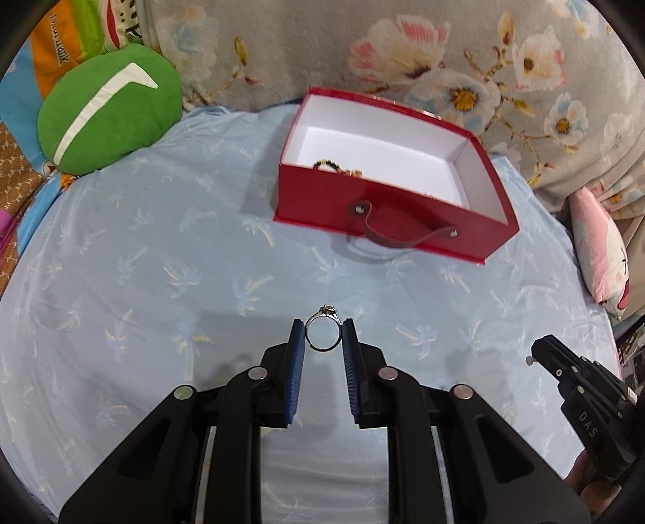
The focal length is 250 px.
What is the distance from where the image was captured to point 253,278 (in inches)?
10.14

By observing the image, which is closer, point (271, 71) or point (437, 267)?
point (437, 267)

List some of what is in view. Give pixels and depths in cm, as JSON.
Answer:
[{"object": "pale blue palm-print sheet", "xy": [141, 250], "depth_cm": 24.8}, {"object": "small stone setting", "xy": [323, 331], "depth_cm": 13.1}]

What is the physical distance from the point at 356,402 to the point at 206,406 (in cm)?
4.7

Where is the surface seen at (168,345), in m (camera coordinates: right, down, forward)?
(-0.148, 0.080, 0.195)

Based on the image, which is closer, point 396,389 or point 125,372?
point 396,389

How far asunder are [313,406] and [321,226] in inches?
8.37

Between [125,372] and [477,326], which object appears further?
[477,326]

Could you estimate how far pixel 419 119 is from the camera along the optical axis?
0.384 m

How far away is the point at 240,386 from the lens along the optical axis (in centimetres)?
6.5

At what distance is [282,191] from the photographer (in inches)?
10.65

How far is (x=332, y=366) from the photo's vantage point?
21.6 centimetres

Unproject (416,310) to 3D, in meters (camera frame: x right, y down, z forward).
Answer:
(0.108, 0.056, 0.268)

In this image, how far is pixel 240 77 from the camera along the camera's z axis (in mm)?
406

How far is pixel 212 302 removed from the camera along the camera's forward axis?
232 millimetres

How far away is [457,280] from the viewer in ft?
1.006

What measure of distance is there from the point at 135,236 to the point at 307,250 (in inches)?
9.15

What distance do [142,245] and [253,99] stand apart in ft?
1.341
